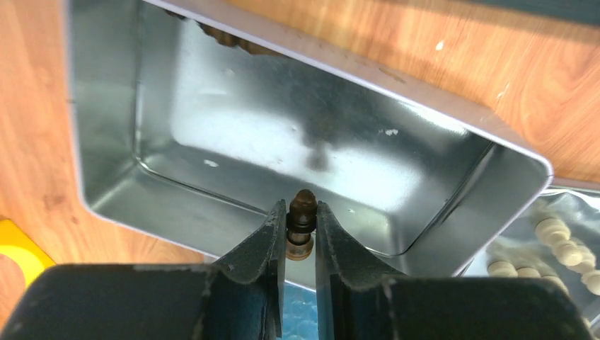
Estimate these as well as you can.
Prompt: Okay, the deep metal tin @ column 212, row 106 versus pixel column 378, row 63: which one's closer to the camera?
Response: It looks like pixel column 378, row 63 is nearer.

Prompt: Which one is deeper in the image, pixel column 430, row 103 or pixel column 329, row 42?
Response: Pixel column 329, row 42 is farther.

Prompt: Where along the depth axis is pixel column 170, row 248, counting from the camera in centimetres? Roughly is fine.
Response: Estimated at 24 cm.

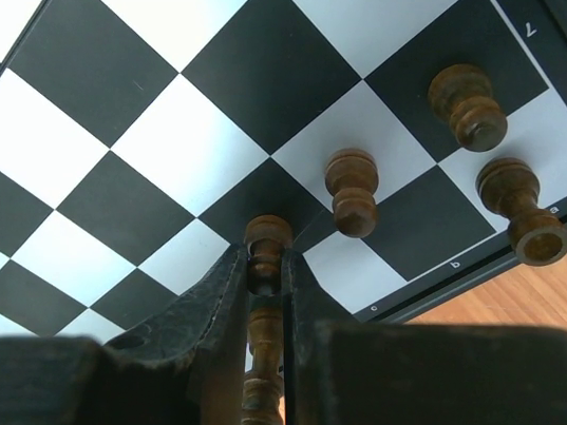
Prompt: Okay, pixel column 506, row 366 versus the board @ column 106, row 110: which one's closer to the camera?
Response: It looks like pixel column 506, row 366 is nearer.

Prompt: Which one is deeper in the image, pixel column 65, row 37 or pixel column 491, row 212?
Response: Pixel column 491, row 212 is farther.

Prompt: Where along the depth axis is pixel column 318, row 33, counting from the camera in centimetres? Roughly is fine.
Response: Estimated at 12 cm.

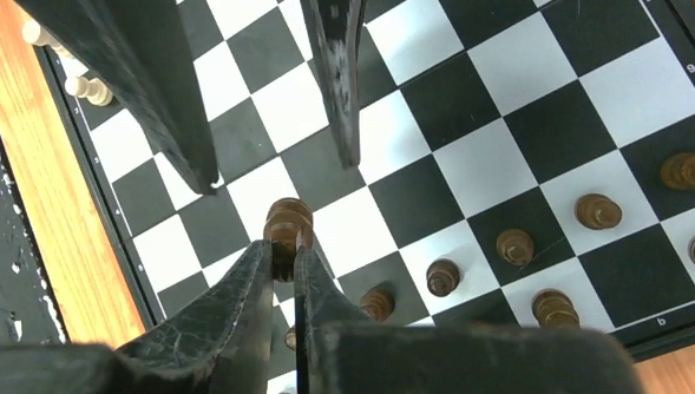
Prompt: Okay, pixel column 201, row 238 versus the board @ column 504, row 57: which one's closer to the camera?
Response: It looks like the board @ column 504, row 57 is nearer.

Prompt: Which one is deeper in the image, pixel column 247, row 171 or pixel column 641, row 77?
Response: Pixel column 247, row 171 is farther.

Prompt: Where along the depth axis is pixel column 185, row 229, counting from the camera in centimetres? Roughly is fine.
Response: Estimated at 29 cm.

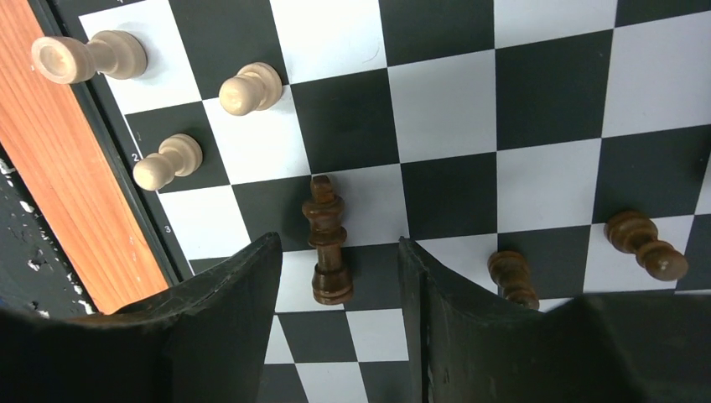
Prompt: Which one is deeper in the image, pixel column 371, row 146 or pixel column 157, row 230?
Response: Pixel column 157, row 230 is farther.

Prompt: Where along the depth axis is the board @ column 444, row 109, counting from the camera in centimetres? Roughly is fine.
Response: Estimated at 13 cm.

